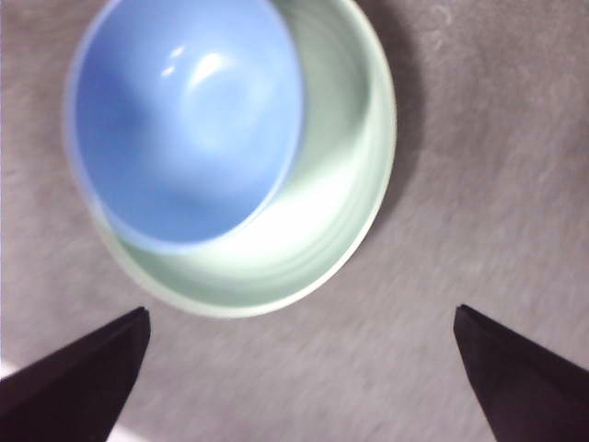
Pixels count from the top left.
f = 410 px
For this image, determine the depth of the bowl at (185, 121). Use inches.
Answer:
10.6
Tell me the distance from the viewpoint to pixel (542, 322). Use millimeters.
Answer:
210
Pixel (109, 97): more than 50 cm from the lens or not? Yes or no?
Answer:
no
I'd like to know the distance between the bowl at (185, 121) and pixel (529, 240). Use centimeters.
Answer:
21.3
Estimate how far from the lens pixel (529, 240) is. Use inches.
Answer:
8.3
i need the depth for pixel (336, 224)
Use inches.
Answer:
9.2
